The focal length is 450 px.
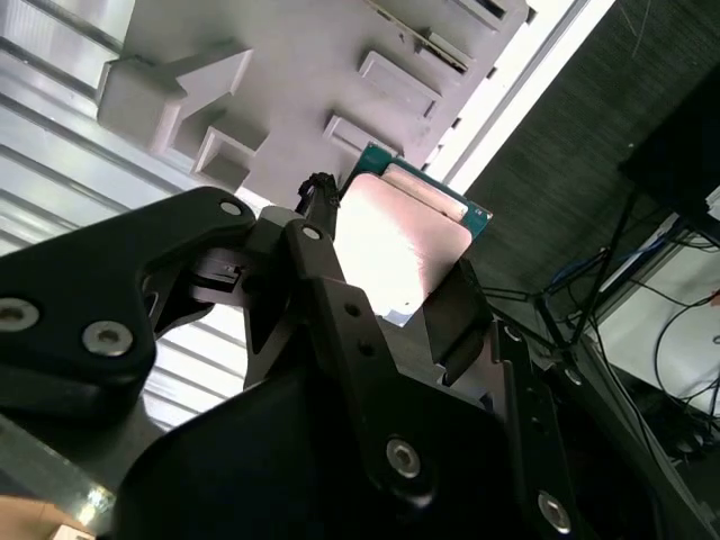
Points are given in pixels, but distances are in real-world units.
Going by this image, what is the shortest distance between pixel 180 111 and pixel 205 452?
0.542ft

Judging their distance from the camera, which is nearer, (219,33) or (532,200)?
(219,33)

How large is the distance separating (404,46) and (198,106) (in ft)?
0.45

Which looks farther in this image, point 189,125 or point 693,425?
point 693,425

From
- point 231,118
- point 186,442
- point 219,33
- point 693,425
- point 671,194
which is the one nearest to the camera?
point 186,442

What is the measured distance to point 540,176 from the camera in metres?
1.20

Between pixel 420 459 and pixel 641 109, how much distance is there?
1316 mm

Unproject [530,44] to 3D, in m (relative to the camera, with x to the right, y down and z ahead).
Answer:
(0.114, -0.147, 0.293)

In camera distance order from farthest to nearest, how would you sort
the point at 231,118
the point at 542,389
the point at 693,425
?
1. the point at 693,425
2. the point at 231,118
3. the point at 542,389

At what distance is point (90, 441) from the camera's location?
2.38 inches

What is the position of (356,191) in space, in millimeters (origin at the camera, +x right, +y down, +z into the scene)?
(-1, -23, 137)

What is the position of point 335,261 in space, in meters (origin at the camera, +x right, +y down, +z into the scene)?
(-0.005, -0.001, 0.106)

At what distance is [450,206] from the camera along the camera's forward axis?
0.14m

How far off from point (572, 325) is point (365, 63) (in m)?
1.32

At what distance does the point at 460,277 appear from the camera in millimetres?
145

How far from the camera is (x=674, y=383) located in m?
1.41

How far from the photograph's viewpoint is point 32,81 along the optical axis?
0.32 m

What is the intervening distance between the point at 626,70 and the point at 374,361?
1.26 m

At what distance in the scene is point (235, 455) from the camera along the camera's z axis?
0.06m

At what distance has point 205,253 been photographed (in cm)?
10.1

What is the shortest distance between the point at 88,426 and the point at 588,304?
1.19 metres

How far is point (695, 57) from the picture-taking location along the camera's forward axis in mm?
1035

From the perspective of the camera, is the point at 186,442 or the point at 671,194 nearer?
the point at 186,442
